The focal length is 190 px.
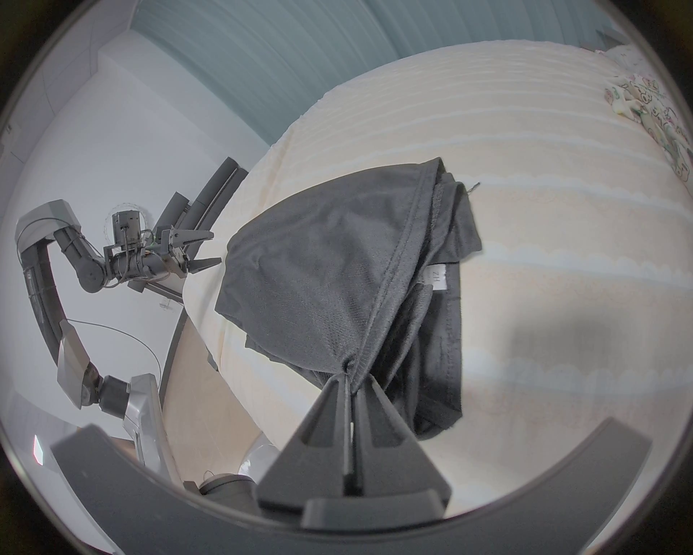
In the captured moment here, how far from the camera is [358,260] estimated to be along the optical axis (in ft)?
0.473

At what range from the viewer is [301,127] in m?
0.640

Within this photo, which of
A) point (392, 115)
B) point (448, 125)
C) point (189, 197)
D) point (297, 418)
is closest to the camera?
point (297, 418)

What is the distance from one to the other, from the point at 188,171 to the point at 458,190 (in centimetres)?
235.1

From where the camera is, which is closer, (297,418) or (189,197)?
(297,418)

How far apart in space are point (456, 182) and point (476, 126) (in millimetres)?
136

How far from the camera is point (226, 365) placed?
225mm

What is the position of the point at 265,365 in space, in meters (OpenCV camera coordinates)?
(-0.085, 0.092, 0.176)

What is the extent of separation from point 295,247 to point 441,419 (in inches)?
7.41

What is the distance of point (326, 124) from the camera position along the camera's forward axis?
1.477 ft

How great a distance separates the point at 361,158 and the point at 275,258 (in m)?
0.196

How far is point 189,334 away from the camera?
1754 millimetres

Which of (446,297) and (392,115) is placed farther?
(392,115)

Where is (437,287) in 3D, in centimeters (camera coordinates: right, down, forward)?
(6.1, 0.6, 11.8)

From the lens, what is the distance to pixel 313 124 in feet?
1.806

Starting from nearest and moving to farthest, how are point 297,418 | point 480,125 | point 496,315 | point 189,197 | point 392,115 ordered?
1. point 496,315
2. point 297,418
3. point 480,125
4. point 392,115
5. point 189,197

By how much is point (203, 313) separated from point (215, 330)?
106 mm

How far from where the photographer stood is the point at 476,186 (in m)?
0.136

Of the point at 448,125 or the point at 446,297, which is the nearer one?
the point at 446,297

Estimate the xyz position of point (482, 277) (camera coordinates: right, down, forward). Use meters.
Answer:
(0.092, -0.001, 0.109)

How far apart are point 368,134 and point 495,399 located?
38.5cm

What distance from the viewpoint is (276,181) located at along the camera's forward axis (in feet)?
1.352

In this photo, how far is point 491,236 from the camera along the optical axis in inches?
4.53
